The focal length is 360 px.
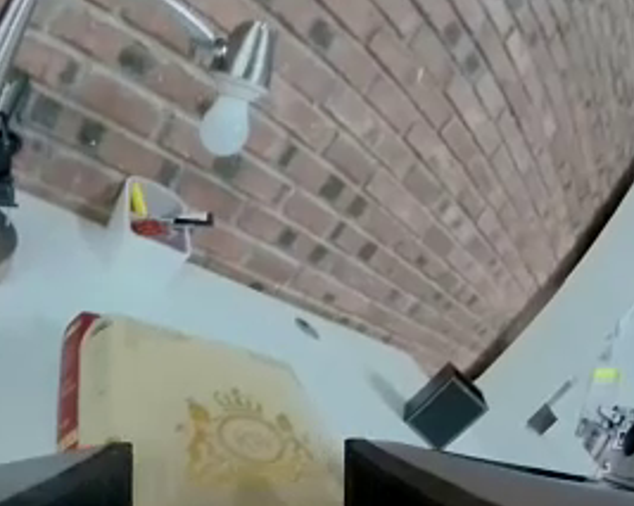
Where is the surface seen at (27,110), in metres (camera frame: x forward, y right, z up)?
(0.332, -0.343, 0.183)

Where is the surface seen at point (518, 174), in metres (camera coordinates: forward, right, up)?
(0.883, 0.516, 0.198)

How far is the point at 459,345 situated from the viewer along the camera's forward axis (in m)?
1.24

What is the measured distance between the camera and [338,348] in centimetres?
68.2

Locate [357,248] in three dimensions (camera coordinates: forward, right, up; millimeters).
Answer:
(736, 82, 10)

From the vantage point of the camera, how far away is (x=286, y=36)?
1.492 ft

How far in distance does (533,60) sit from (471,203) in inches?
13.58

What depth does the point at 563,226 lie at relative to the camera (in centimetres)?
117.8

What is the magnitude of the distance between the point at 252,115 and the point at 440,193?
45.7 centimetres

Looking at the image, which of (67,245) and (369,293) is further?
(369,293)

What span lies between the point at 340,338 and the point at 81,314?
574 millimetres

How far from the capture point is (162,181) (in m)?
0.47

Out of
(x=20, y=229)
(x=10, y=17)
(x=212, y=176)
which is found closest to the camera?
(x=10, y=17)

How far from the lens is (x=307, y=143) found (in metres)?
0.56

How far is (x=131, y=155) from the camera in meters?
0.43

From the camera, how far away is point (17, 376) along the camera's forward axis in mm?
190

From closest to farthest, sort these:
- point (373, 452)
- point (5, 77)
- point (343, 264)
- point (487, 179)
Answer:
point (373, 452) < point (5, 77) < point (343, 264) < point (487, 179)

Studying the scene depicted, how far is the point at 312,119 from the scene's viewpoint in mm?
541

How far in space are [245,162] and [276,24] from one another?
0.20m

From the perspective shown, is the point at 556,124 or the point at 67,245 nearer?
the point at 67,245

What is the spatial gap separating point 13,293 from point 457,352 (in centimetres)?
133.0

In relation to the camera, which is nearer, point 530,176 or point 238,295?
point 238,295

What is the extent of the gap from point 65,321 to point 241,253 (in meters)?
0.36
